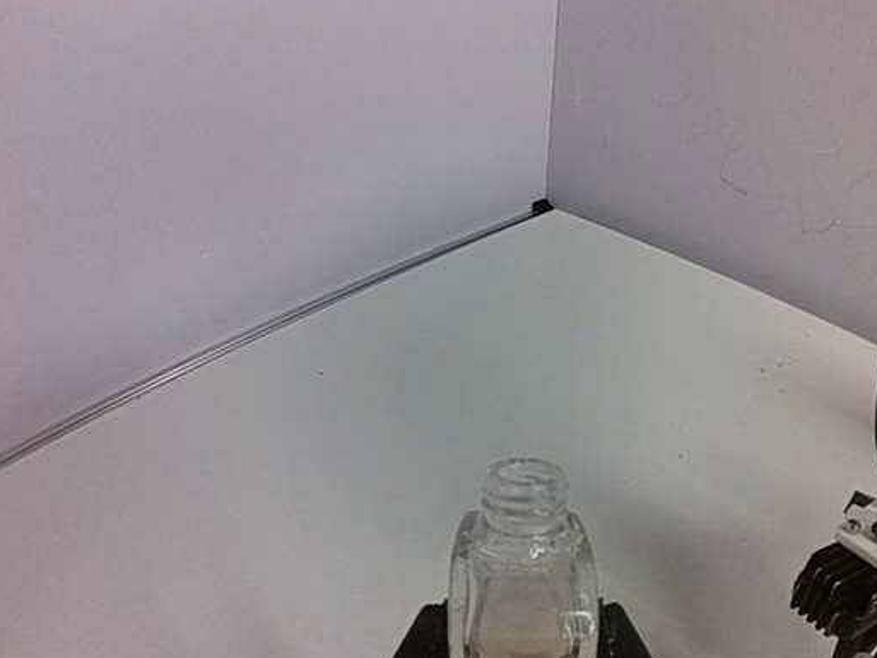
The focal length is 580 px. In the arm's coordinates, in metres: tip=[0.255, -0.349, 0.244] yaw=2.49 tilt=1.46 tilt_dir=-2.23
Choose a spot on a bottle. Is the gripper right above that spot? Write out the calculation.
Bottle: at (525, 583)
Spot straight below the gripper: (529, 624)
Gap right in the image ~ -0.002 m
Gap up in the image ~ -0.003 m
Image right, in the arm's axes = (cos(yaw), sin(yaw)) = (cos(2.49), sin(2.49)) = (-0.795, 0.606)
Image up, in the arm's axes = (-sin(yaw), cos(yaw)) = (-0.606, -0.795)
Move = gap right * image right + gap up * image up = -0.002 * (-0.795, 0.606) + (-0.003) * (-0.606, -0.795) = (0.003, 0.001) m
New position = tip + move = (0.255, -0.349) + (0.003, 0.001) = (0.258, -0.348) m
Length of the move = sqrt(0.003**2 + 0.001**2) = 0.003 m
Lined up (within 0.02 m)? 0.003 < 0.02, so yes
